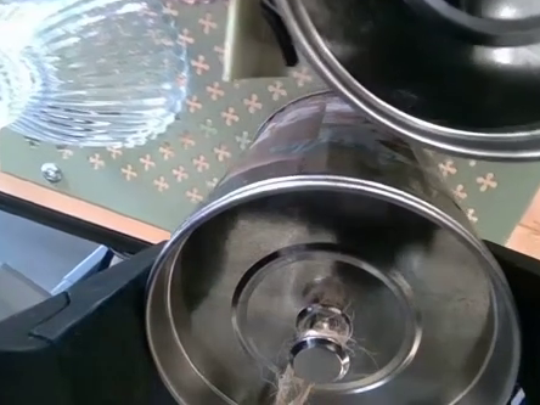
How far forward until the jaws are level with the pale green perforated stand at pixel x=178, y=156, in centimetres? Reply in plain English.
Roughly 7.1 centimetres ahead of the tips.
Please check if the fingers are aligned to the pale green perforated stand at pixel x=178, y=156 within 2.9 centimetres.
nope
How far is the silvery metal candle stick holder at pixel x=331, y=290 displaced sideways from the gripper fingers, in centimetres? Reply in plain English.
Just about 0.3 centimetres left.
